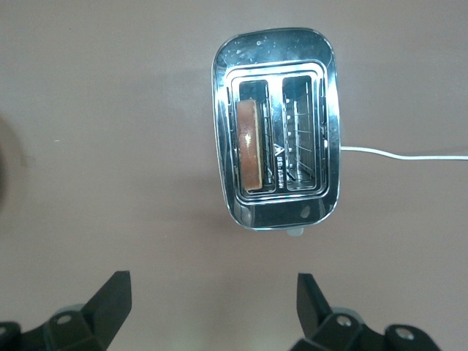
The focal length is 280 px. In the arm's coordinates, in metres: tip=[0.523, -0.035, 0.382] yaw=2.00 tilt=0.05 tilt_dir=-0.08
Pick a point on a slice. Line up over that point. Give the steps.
Slice: at (248, 146)
Where the gripper would land: (229, 197)
Error right in the picture: about 0.024 m
Error up in the picture: about 0.068 m
Picture right, in the arm's axes = (cos(yaw), sin(yaw)) = (cos(2.00), sin(2.00)) = (-0.416, 0.909)
Picture up, in the arm's axes = (-sin(yaw), cos(yaw)) = (-0.909, -0.416)
Move = error right * picture right + error up * picture up = 0.024 * (-0.416, 0.909) + 0.068 * (-0.909, -0.416) = (-0.072, -0.006) m
New position = tip + move = (0.523, -0.035) + (-0.072, -0.006) = (0.451, -0.041) m
Length of the move = sqrt((-0.072)^2 + (-0.006)^2) = 0.072 m
Lined up to begin with (within 0.02 m)? 0.072 >= 0.02, so no
